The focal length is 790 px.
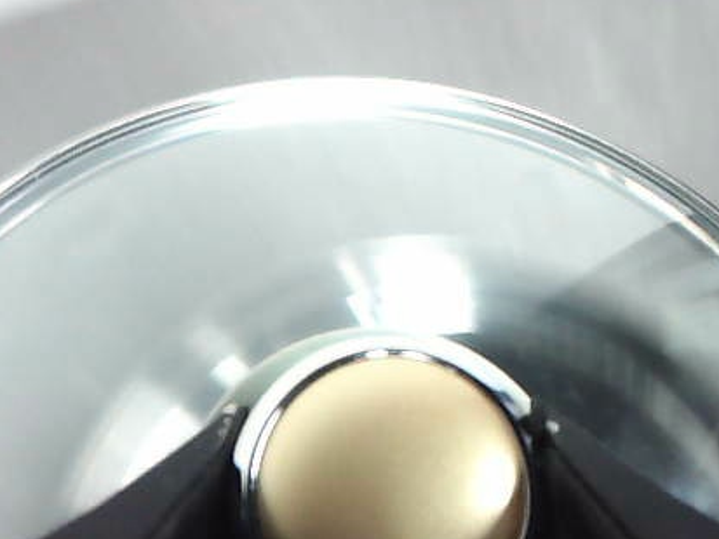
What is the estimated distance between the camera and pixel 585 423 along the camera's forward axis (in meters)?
0.18

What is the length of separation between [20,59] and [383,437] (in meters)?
0.59

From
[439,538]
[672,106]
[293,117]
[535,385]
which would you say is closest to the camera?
[439,538]

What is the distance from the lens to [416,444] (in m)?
0.11

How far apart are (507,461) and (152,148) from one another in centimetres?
13.5

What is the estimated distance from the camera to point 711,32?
615mm

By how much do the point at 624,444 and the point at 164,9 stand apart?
1.837ft

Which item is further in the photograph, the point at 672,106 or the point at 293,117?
the point at 672,106

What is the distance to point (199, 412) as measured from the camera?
0.21m

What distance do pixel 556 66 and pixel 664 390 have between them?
455 millimetres

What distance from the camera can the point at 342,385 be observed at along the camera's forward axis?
112 millimetres

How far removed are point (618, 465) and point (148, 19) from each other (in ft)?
1.98

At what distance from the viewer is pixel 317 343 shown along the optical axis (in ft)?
0.41

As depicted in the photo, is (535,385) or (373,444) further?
(535,385)

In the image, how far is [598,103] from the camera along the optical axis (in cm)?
57.4

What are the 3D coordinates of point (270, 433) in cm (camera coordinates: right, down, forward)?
(-1.3, 2.3, 11.2)

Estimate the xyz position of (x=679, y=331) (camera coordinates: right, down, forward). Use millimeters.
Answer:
(79, 15, 194)

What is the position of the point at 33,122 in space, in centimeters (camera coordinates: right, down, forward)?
(-22.9, -10.4, 56.8)

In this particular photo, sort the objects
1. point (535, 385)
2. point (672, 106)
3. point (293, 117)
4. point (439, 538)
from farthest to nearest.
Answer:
point (672, 106) > point (293, 117) > point (535, 385) > point (439, 538)

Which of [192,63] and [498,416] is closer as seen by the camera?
[498,416]

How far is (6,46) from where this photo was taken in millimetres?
613

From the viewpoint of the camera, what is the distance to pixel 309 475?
105 mm

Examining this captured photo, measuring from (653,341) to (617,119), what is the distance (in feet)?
1.34
